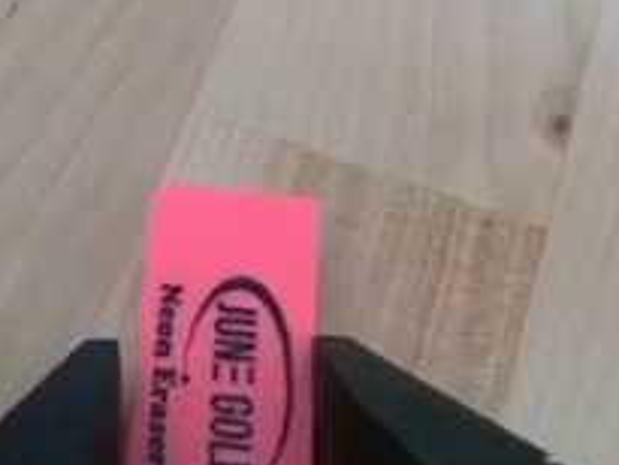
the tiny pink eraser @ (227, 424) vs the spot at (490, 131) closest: tiny pink eraser @ (227, 424)
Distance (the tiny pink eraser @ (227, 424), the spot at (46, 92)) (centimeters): 5
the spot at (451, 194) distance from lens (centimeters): 13
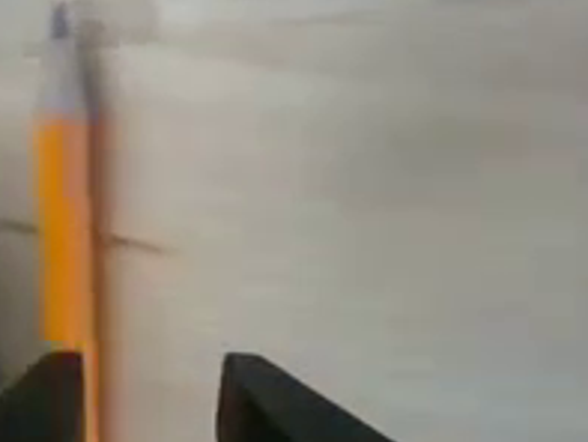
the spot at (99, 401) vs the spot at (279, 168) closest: spot at (279, 168)
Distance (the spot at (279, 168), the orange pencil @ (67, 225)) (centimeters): 3
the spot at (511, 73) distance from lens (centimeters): 11
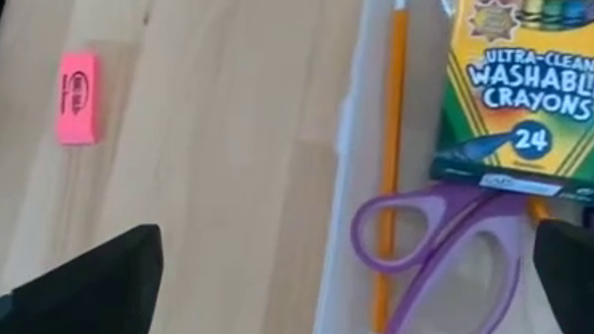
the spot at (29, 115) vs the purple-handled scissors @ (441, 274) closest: purple-handled scissors @ (441, 274)
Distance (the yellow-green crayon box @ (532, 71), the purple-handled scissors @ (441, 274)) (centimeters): 9
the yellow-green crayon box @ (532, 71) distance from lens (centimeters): 21
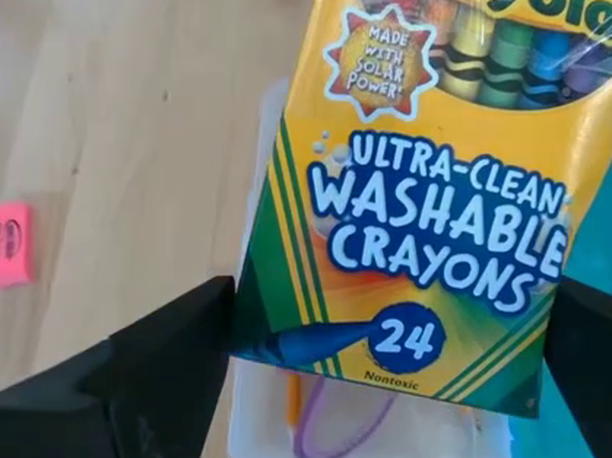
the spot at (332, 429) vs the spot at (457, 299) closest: spot at (457, 299)
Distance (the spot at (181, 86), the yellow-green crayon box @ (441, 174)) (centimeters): 27
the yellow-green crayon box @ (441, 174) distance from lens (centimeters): 9
